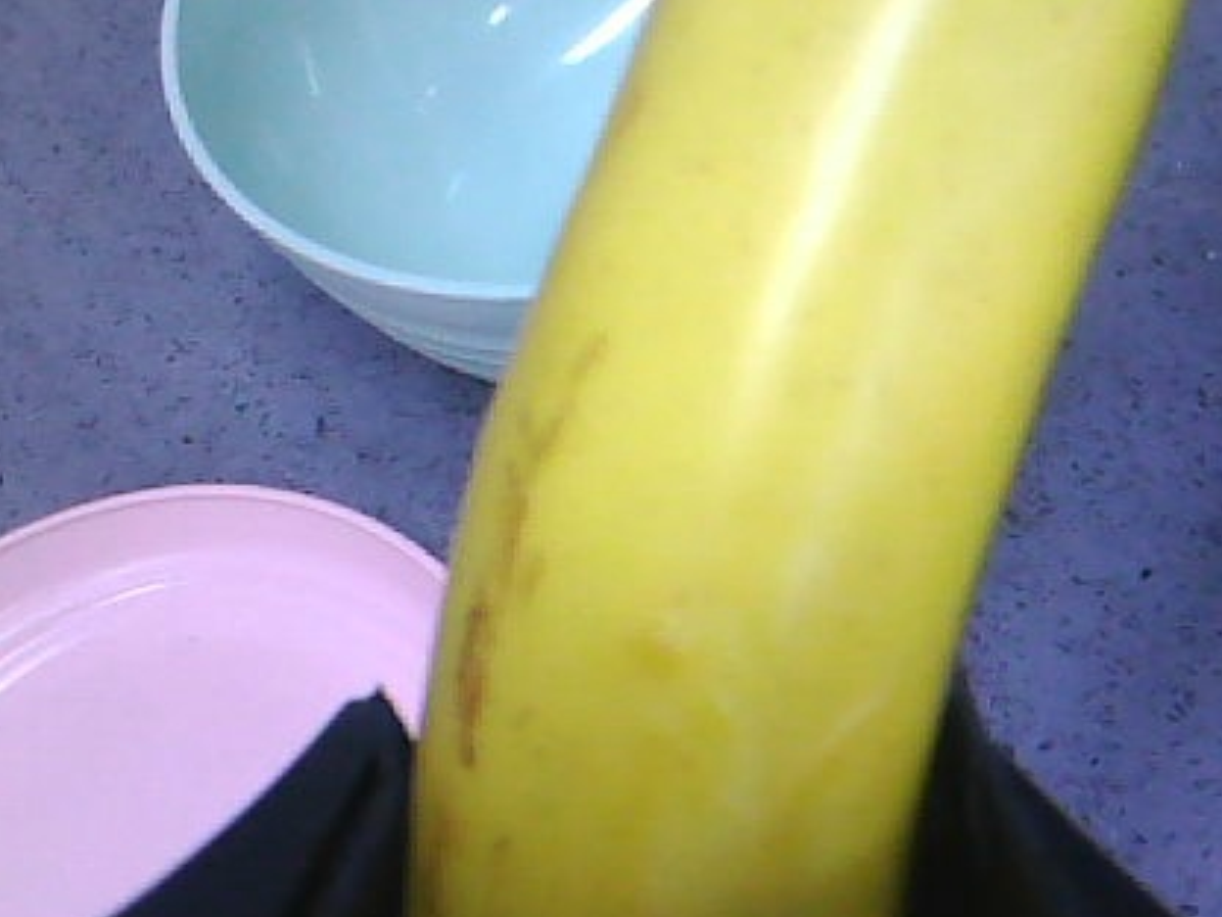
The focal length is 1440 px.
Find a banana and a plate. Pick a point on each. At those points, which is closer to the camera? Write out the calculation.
Banana: pixel (756, 436), depth ~ 8.9 cm
Plate: pixel (89, 692), depth ~ 34.6 cm
Depths: 8.9 < 34.6
Closer to the camera: banana
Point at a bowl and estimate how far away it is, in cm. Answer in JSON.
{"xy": [398, 33], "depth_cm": 38.6}
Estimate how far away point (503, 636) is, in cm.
9.5
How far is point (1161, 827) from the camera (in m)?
0.289
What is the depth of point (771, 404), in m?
0.089
